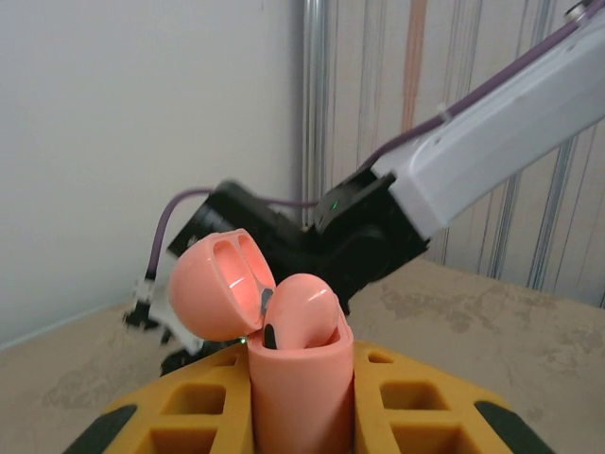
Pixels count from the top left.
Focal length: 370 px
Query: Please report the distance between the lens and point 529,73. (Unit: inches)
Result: 9.4 inches.
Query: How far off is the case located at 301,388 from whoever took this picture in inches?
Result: 2.6 inches.
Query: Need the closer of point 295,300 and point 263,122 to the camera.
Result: Point 295,300.
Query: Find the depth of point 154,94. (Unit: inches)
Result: 27.2 inches.
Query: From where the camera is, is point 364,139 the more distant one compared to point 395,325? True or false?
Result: True.
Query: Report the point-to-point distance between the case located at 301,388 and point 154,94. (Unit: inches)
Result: 28.9 inches.
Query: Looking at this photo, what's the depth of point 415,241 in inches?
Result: 9.9 inches.
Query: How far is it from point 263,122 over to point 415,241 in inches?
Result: 29.2 inches.
